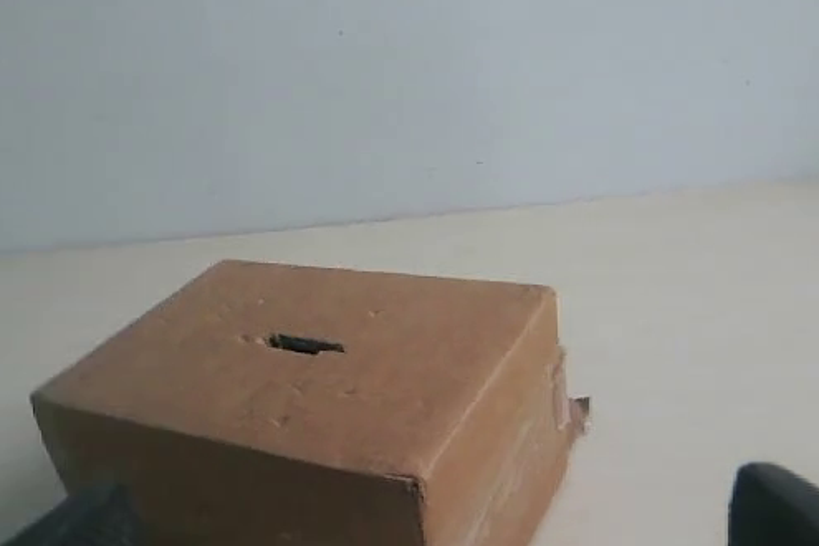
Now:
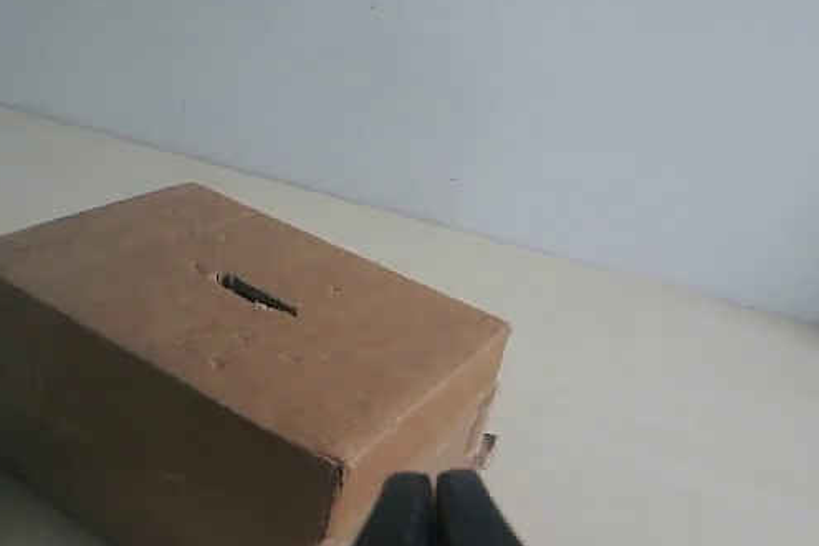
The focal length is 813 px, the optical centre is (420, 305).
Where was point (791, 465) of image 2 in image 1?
out of view
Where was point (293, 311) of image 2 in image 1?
[340, 348]
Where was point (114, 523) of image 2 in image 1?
out of view
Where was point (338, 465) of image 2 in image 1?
[412, 481]
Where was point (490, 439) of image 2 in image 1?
[582, 403]
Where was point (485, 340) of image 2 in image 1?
[531, 311]
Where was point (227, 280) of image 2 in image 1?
[273, 340]
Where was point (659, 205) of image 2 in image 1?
[688, 114]
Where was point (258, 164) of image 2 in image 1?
[296, 218]
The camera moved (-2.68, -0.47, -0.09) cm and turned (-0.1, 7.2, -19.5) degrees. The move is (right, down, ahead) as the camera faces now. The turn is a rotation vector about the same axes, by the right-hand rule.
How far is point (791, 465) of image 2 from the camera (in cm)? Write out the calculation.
Same point in image 1: out of view, so can't triangulate
Estimated depth ≈ 49.3 cm
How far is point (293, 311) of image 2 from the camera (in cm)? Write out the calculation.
Same point in image 1: (340, 348)
Lens distortion: small
Without the rotation = (340, 348) rotated by (0.1, -7.2, 19.5) degrees = (227, 300)
Disparity in x = 227 - 293 = -66 px
Pixels from centre = 227 - 420 = -193 px
Depth = (focal length · move right - pixels from centre · move ahead) / disparity = (813 · (-2.68) - (-193) · (-0.09)) / (-66) = (-2178.84 - 17.37) / (-66) = -2196.21 / (-66) = 33.3 cm
